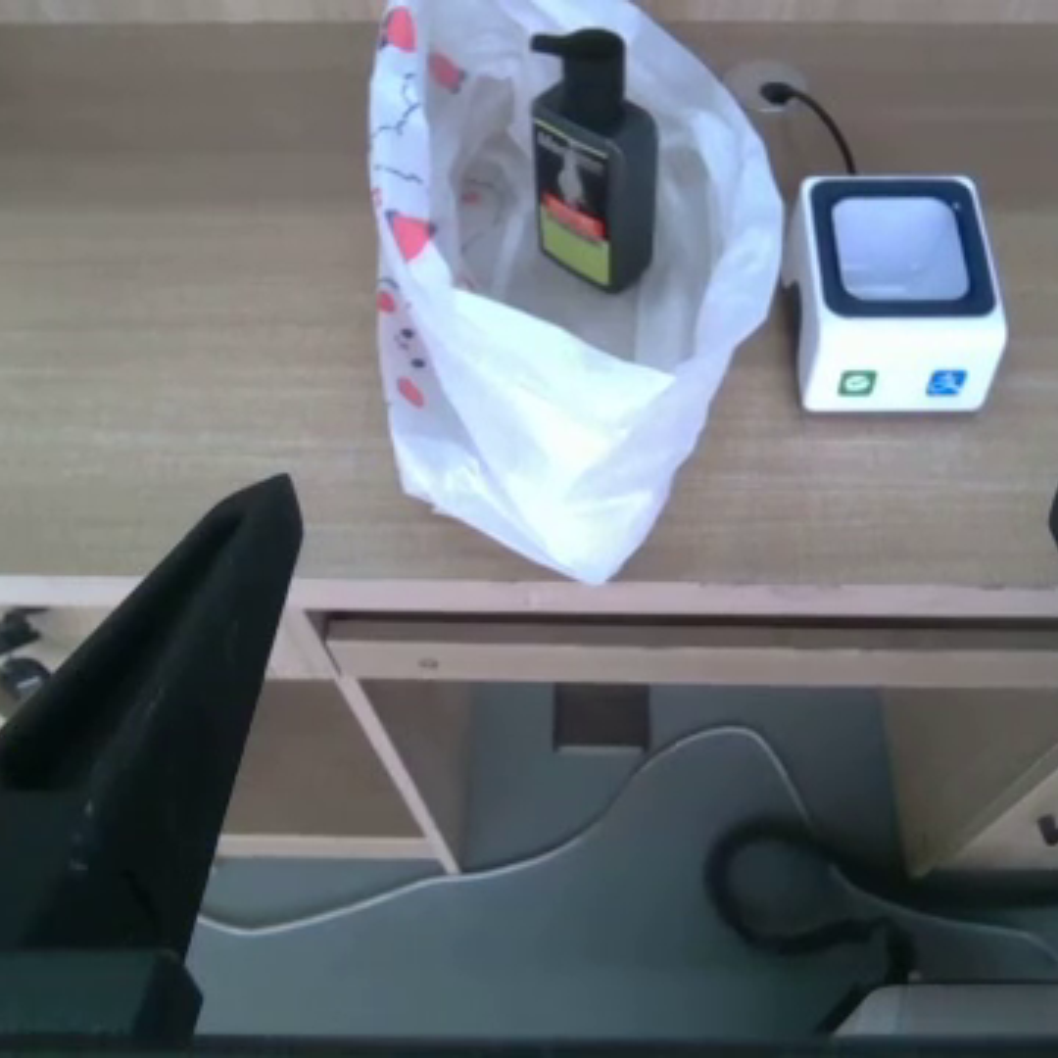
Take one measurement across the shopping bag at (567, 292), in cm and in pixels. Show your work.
Actual size ≈ 20.4 cm
Edge pixels: (377, 292), (774, 292)
Size in pixels = 774 - 377 = 397 px
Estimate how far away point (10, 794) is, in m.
0.081
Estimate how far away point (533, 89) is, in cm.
57.6
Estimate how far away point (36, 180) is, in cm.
60.4
